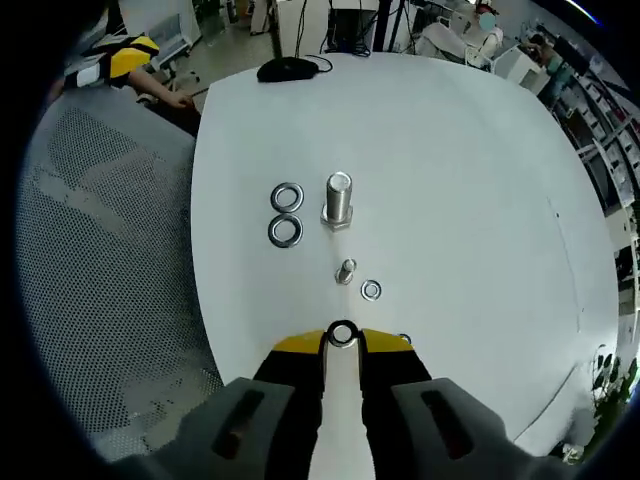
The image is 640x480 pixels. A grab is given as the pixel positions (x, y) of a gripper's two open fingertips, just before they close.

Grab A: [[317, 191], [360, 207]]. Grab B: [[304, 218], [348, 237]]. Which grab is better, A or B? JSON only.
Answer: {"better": "A", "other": "misses"}

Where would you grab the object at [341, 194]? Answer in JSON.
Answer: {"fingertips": [[314, 199], [361, 203]]}

